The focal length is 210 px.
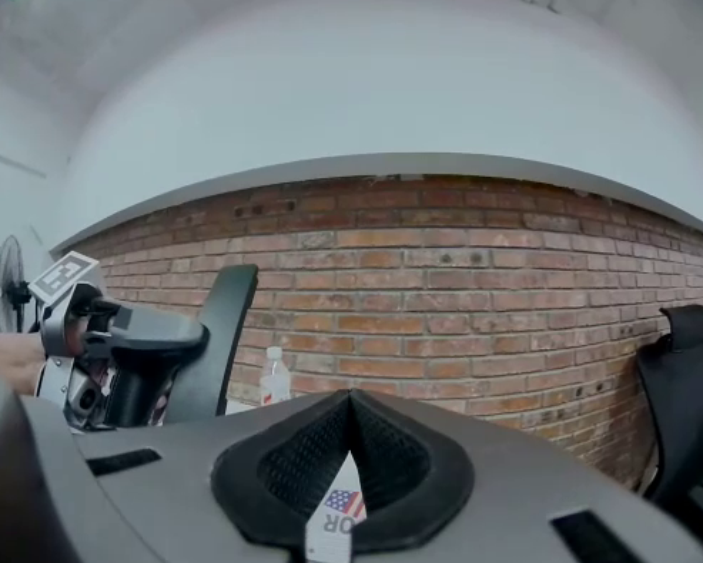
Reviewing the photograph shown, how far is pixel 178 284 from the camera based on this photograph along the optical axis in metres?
0.682

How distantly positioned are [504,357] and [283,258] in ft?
2.269

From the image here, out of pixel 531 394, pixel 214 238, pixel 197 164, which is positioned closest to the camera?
pixel 531 394

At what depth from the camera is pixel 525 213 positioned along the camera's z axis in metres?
0.528

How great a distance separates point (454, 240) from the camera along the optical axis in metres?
0.555

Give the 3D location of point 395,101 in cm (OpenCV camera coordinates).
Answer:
(11.6, -47.1, 46.6)

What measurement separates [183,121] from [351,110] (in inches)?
27.15

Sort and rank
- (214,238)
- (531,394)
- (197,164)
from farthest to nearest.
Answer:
(214,238) → (197,164) → (531,394)

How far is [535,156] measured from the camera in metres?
0.400

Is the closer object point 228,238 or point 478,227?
point 478,227

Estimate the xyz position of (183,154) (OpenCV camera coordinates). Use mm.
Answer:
(-580, -443, 571)

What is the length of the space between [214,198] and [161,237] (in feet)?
1.038

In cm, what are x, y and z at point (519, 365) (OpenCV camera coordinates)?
(47.2, 23.4, 49.1)

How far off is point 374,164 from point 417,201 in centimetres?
16.1

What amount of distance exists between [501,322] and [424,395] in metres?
0.288

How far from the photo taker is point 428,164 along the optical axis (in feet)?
1.624

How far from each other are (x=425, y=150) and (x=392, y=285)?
1.135 ft

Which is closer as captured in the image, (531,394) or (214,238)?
(531,394)

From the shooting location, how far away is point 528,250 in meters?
0.519

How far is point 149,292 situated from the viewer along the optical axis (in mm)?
710

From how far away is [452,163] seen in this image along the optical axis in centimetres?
47.7

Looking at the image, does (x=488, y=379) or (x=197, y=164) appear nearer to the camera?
(x=488, y=379)

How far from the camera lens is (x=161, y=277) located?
703 millimetres
